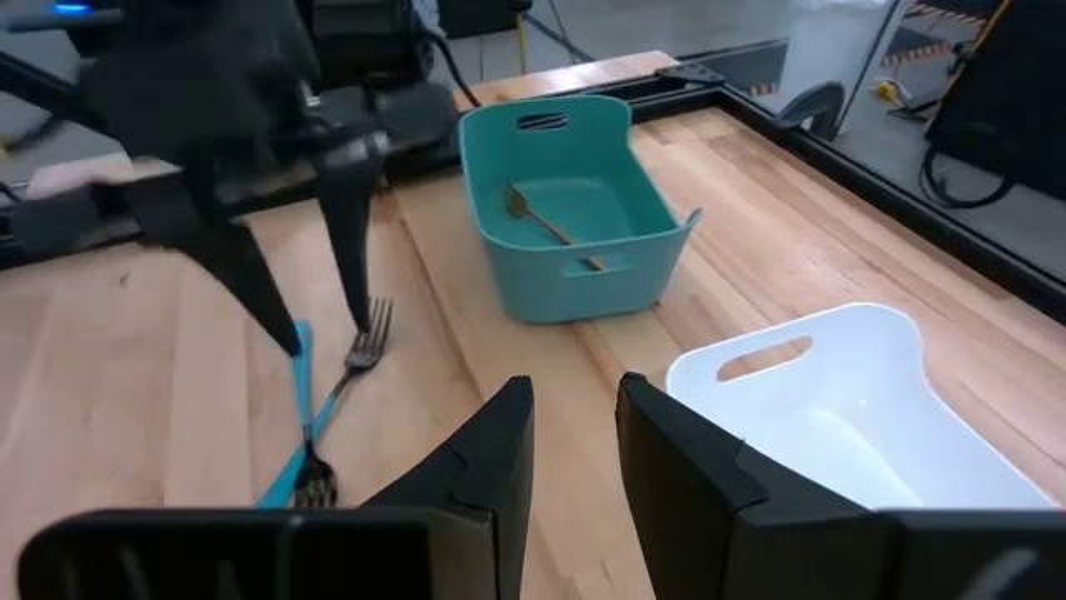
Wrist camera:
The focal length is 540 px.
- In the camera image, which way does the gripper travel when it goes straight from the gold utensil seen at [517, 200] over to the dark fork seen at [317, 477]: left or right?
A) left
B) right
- A) left
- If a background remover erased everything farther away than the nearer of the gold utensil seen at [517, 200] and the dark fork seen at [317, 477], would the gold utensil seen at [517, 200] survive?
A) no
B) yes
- A) no
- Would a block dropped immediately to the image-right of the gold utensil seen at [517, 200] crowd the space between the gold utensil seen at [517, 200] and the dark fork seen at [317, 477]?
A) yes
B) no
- B) no
